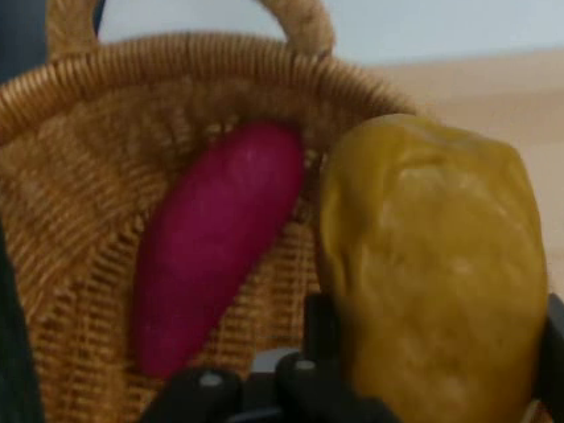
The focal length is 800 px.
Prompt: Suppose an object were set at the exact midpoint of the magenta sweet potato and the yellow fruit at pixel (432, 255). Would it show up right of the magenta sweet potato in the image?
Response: yes

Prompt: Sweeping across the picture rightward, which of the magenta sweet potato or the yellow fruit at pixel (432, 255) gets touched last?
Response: the yellow fruit

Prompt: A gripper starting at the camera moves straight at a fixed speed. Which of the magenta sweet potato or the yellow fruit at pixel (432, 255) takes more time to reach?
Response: the magenta sweet potato

